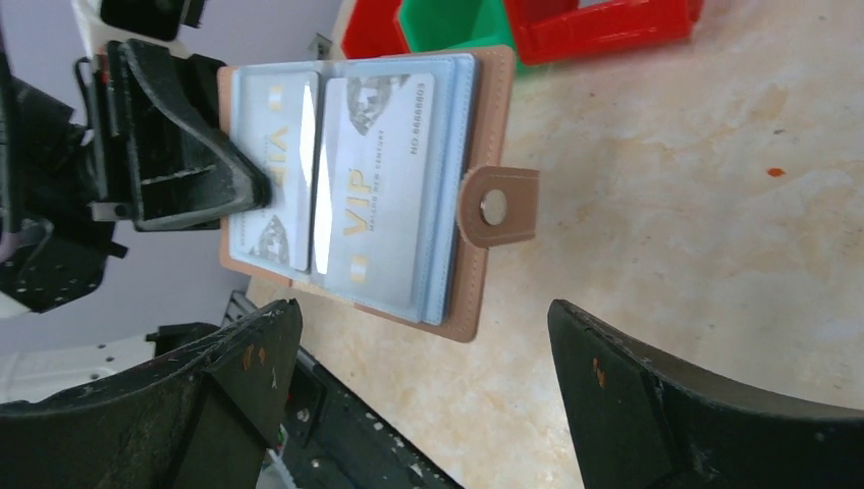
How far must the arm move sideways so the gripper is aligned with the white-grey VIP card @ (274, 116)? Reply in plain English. Roughly 6.6 cm left for the white-grey VIP card @ (274, 116).
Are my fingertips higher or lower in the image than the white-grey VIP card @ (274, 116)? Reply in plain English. The fingertips are lower in the image.
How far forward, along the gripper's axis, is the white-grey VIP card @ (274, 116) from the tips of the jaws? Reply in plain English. 9.1 cm ahead.
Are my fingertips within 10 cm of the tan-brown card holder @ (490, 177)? Yes.
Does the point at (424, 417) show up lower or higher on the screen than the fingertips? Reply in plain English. The point at (424, 417) is lower in the image.
